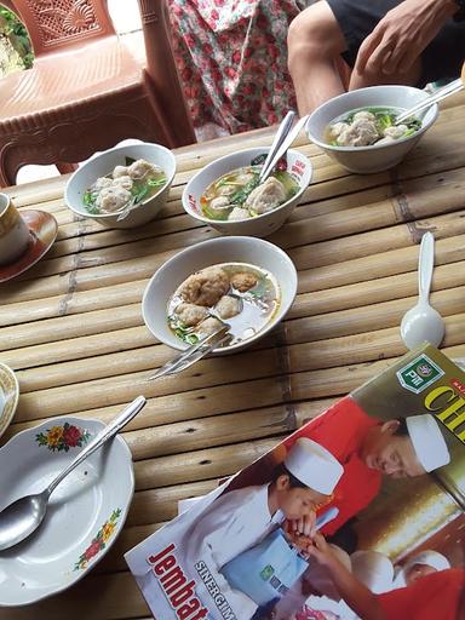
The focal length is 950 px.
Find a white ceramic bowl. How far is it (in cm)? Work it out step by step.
Location: (212, 258)
Edges: (142, 303), (291, 260)
Apparent span = sqrt((291 - 142)^2 + (303 - 260)^2) = 155 px
Physical span: about 16.2 cm
Distance from the camera = focal length * physical span / apparent span = 950 * 16.2 / 155 = 99.3 cm
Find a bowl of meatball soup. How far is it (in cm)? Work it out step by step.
Location: (219, 292)
Edges: (143, 314), (296, 271)
Apparent span = sqrt((296 - 143)^2 + (314 - 271)^2) = 159 px
Physical span: about 16.2 cm
Distance from the camera = focal length * physical span / apparent span = 950 * 16.2 / 159 = 96.8 cm
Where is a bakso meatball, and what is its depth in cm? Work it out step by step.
Location: (205, 286)
Edges: (182, 297), (228, 277)
Apparent span = sqrt((228 - 182)^2 + (297 - 277)^2) = 50 px
Physical span: about 5.1 cm
Distance from the camera = focal length * physical span / apparent span = 950 * 5.1 / 50 = 96.9 cm
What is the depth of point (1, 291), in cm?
113.0
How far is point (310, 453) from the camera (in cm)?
80.0
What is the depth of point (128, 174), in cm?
118.6
